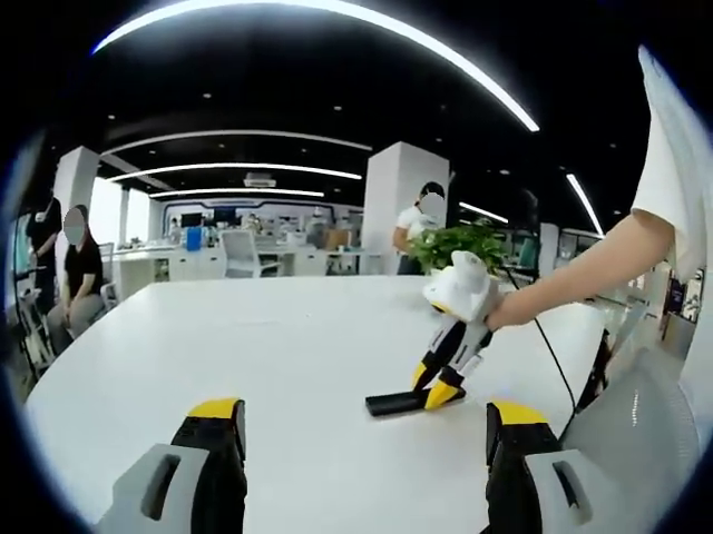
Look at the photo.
Ranking the point at (289, 474) and the point at (345, 201) by distance from the camera, which comes out farther?
point at (345, 201)
Ranking the point at (403, 429) and the point at (324, 259) by distance from the camera, which comes out farther?
point at (324, 259)
Ranking the point at (289, 316) and the point at (435, 431) by distance from the camera, which comes out farther?
point at (289, 316)
